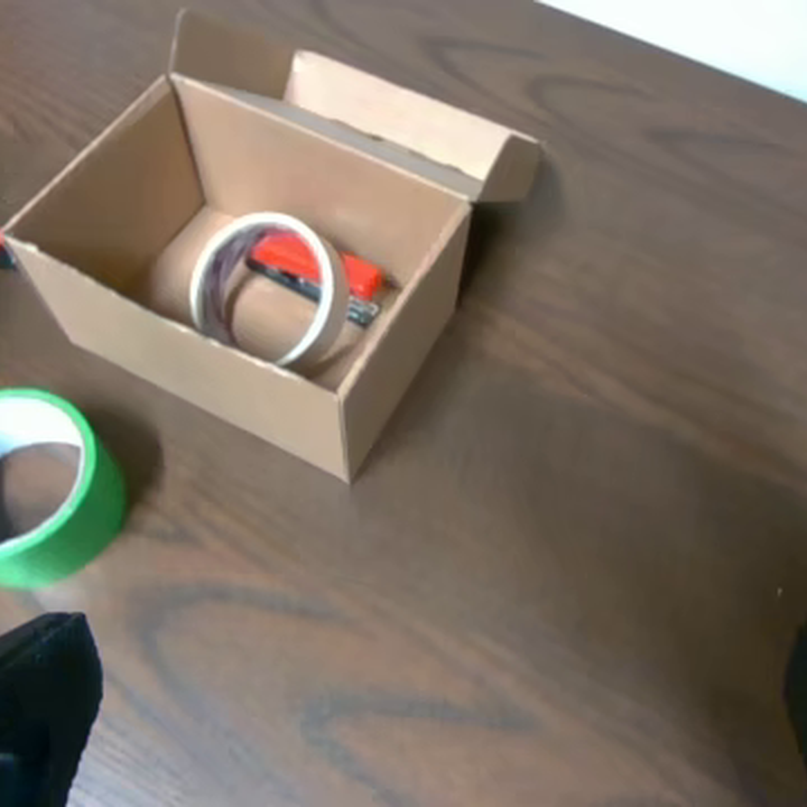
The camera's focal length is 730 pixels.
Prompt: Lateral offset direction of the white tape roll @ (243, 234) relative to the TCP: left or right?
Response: Left.

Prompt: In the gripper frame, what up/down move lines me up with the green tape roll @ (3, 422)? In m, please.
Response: Down by 0.094 meters.

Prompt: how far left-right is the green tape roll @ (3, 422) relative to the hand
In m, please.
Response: Left by 0.226 meters.

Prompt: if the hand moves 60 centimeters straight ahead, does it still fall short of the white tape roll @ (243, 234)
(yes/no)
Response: No.

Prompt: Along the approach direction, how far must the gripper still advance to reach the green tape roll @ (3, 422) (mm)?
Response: Roughly 261 millimeters.

